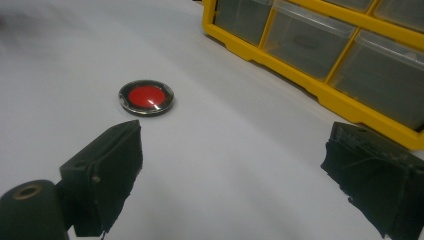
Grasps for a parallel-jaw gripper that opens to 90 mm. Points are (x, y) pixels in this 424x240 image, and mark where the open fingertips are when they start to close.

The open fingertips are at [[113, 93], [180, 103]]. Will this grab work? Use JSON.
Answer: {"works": true}

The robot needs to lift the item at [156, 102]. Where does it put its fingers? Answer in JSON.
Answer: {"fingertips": [[108, 100], [182, 99]]}

